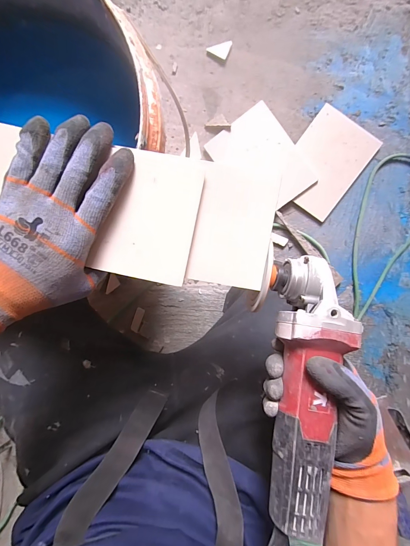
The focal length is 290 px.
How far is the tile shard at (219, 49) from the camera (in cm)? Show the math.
Opposite edges: (205, 49), (230, 49)
Physical size ≈ 5.1 cm
Size in the image = 230 - 205 = 25 px
Distance = focal length * physical size / size in the image = 290 * 5.1 / 25 = 59.2 cm
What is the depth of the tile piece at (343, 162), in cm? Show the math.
Opposite edges: (356, 123), (295, 203)
Physical size ≈ 21.1 cm
Size in the image = sqrt((356 - 295)^2 + (203 - 123)^2) = 101 px
Distance = focal length * physical size / size in the image = 290 * 21.1 / 101 = 60.6 cm
